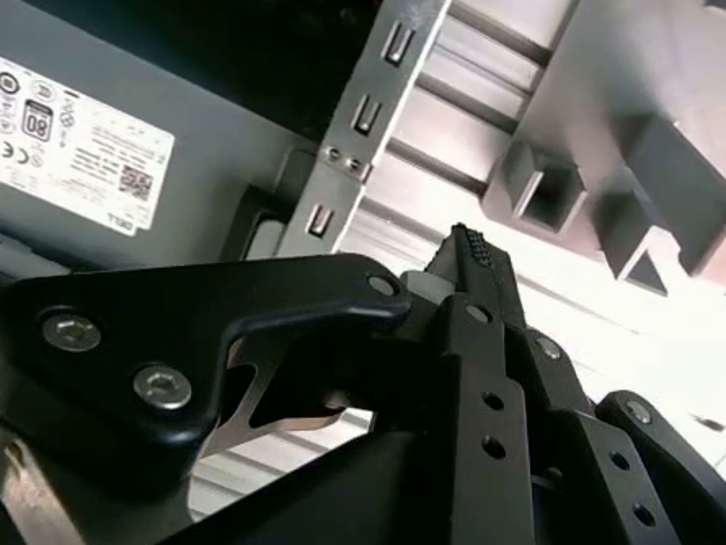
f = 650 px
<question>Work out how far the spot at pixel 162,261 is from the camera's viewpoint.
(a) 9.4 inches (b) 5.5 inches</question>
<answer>(a) 9.4 inches</answer>
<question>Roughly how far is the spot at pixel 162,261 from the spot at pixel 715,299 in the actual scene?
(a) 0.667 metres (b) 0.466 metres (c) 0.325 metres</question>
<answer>(c) 0.325 metres</answer>
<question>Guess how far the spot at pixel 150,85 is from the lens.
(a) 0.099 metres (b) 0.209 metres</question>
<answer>(b) 0.209 metres</answer>
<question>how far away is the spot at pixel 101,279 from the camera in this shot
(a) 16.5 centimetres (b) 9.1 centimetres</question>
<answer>(b) 9.1 centimetres</answer>
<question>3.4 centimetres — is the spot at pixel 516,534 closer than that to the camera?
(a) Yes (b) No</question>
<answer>(b) No</answer>
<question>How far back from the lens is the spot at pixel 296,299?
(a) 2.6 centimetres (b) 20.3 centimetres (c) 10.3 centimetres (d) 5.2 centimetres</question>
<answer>(c) 10.3 centimetres</answer>
